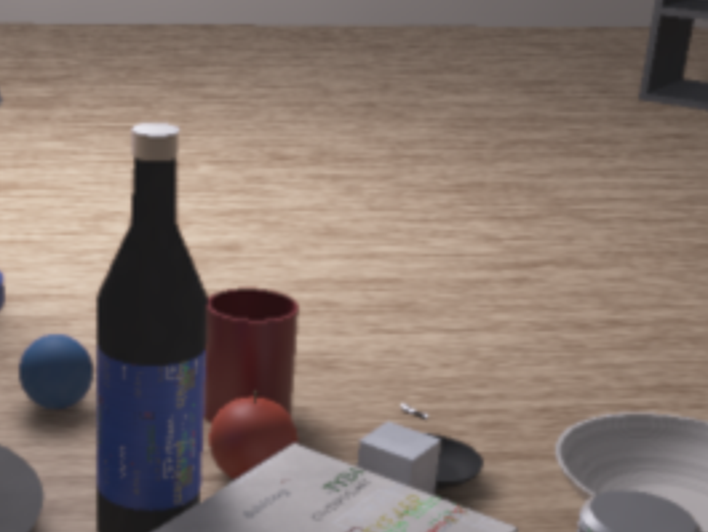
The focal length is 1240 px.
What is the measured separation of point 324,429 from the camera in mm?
1079

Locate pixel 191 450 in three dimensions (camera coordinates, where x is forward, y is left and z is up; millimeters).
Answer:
(852, 112, -128)

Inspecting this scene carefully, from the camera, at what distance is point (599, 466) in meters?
1.029

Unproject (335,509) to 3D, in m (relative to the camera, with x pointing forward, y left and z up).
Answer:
(0.831, 0.012, -0.163)

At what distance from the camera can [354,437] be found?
106.9 centimetres

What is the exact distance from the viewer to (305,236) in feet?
5.186

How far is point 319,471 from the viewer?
87.8 centimetres

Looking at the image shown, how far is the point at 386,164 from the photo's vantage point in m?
1.943

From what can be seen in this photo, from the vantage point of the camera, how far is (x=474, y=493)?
997 mm

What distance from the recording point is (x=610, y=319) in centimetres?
138.4

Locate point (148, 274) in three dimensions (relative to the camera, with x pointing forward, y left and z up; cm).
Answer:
(80.1, 13.4, -0.5)

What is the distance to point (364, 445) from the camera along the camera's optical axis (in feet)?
3.070
